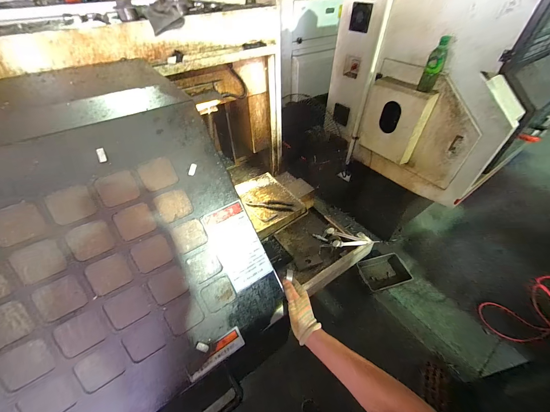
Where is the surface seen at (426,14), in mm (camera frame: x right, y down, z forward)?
(666, -846, 1029)

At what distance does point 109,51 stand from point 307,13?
1.805 metres

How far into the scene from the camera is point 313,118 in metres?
1.890

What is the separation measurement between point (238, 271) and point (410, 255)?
5.934 feet

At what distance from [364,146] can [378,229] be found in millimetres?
804

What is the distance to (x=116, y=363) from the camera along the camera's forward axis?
38.8 cm

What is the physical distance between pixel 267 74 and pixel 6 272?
1.065 m

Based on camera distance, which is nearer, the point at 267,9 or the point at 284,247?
the point at 267,9

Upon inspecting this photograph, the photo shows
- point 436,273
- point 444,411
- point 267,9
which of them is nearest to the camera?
point 267,9

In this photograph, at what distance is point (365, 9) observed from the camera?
4.002 feet

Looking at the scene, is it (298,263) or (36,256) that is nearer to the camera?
(36,256)

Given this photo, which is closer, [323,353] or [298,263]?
[323,353]

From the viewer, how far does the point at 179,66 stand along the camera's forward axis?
814 millimetres

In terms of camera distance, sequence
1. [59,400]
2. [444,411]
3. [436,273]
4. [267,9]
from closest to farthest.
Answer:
1. [59,400]
2. [267,9]
3. [444,411]
4. [436,273]

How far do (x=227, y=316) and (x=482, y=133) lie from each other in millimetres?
1247

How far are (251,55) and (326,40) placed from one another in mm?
1612

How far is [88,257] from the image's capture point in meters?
0.388

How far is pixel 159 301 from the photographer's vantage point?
429 mm

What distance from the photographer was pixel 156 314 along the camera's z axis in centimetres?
42.3

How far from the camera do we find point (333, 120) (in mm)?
1748

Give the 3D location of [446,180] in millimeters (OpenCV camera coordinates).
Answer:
(911, -138, 1241)

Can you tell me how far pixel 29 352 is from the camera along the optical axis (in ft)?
1.144

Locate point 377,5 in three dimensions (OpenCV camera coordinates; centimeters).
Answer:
(51.1, -99.7, 116.2)
